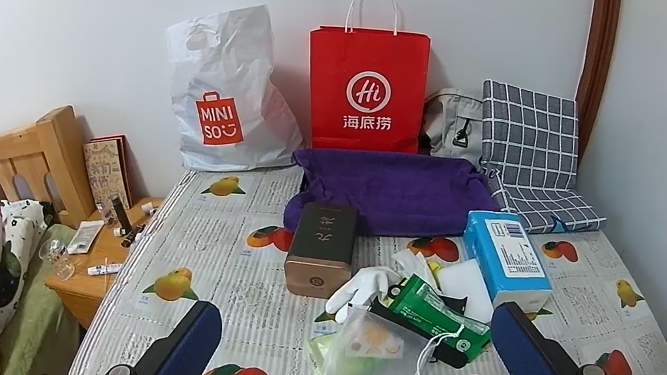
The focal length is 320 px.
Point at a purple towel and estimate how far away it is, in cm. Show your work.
Position in the image: (393, 191)
Edge pixels: (300, 190), (494, 201)
Apparent span = sqrt((494 - 300)^2 + (201 - 190)^2) = 194 px
Actual span ≈ 35.0 cm
Distance = focal length * actual span / apparent span = 320 * 35.0 / 194 = 57.7 cm
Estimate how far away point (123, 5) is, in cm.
51.4
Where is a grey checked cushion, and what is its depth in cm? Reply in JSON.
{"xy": [535, 152], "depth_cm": 60.4}
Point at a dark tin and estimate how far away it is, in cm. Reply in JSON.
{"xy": [321, 249], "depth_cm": 38.6}
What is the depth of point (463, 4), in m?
0.589
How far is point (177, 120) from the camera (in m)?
0.554
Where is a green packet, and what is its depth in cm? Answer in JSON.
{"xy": [427, 312], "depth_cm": 33.2}
